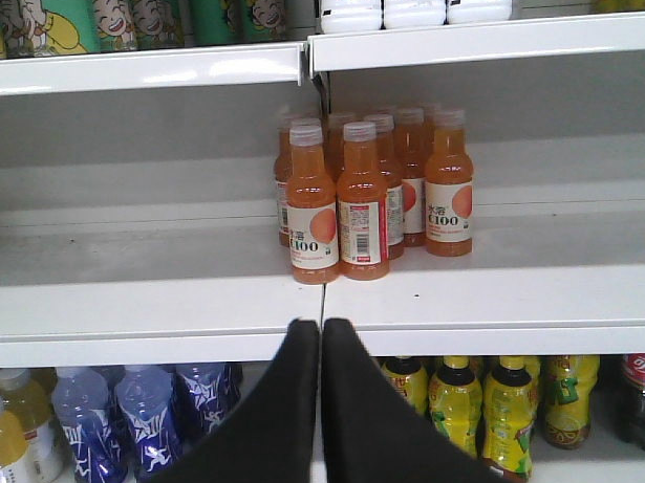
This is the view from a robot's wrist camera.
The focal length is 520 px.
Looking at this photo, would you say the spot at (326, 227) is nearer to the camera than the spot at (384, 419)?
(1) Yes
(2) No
2
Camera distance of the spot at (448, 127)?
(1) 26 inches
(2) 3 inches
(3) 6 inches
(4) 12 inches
1
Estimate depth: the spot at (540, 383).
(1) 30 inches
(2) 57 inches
1
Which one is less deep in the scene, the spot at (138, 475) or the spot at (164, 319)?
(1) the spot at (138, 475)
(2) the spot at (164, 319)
2
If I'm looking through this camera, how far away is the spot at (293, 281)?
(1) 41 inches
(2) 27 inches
2
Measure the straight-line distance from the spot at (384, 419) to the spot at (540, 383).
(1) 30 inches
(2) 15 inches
1
